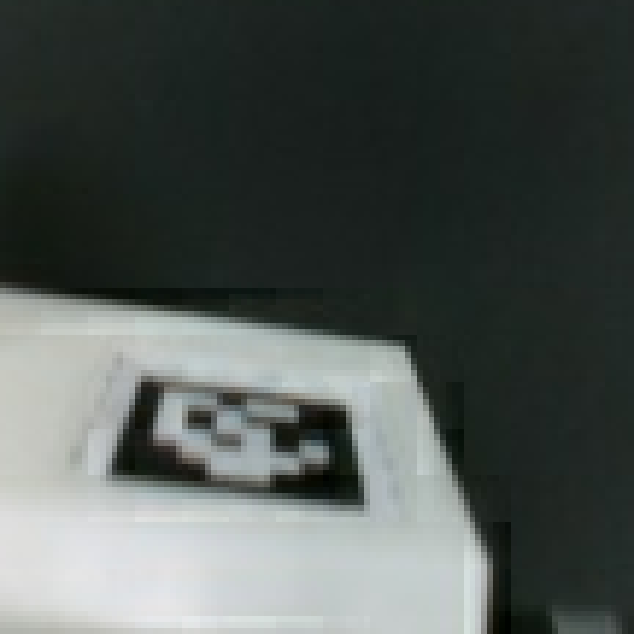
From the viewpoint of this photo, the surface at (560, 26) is 0.10 meters away.
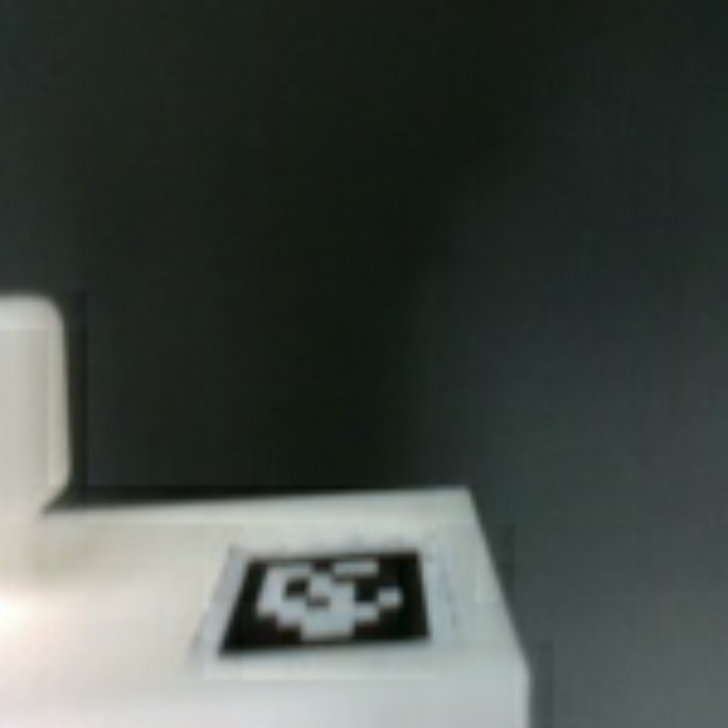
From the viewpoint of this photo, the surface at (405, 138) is 0.13 meters away.
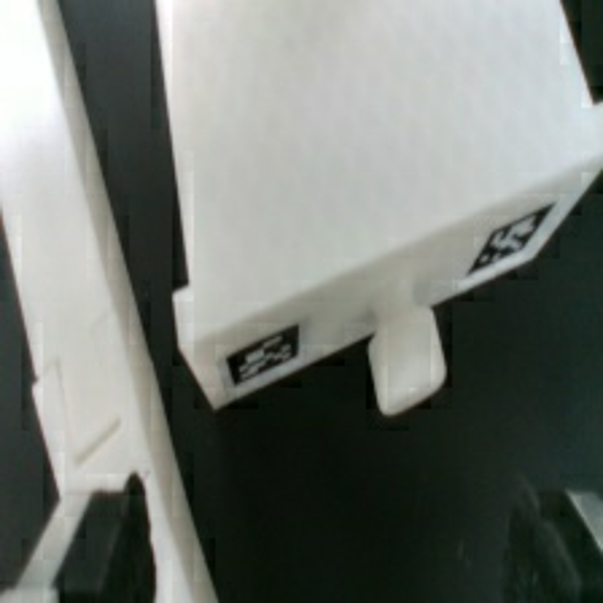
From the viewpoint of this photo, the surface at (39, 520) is 0.12 meters away.
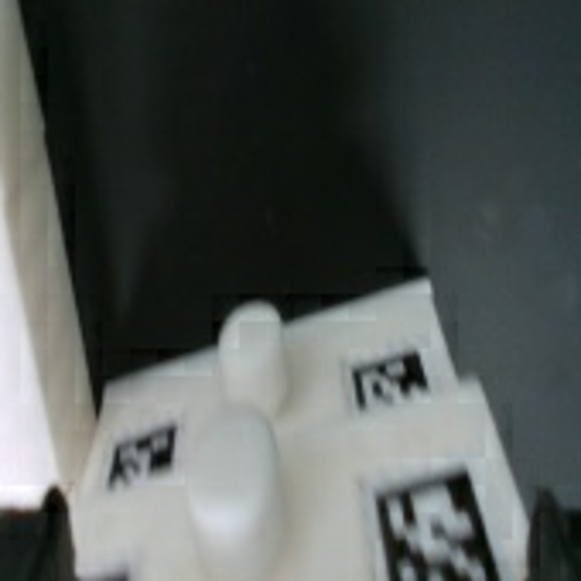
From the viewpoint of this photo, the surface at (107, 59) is 0.16 meters away.
